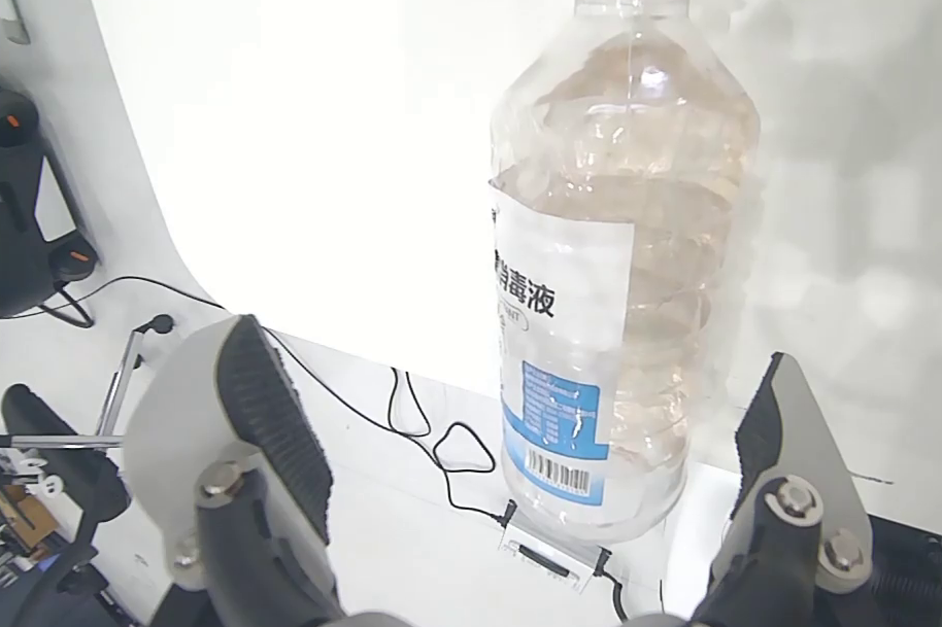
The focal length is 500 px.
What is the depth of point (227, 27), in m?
0.196
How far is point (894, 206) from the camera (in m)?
0.134
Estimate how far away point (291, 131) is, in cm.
20.9
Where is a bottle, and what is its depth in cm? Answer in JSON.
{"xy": [621, 141], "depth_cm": 9.6}
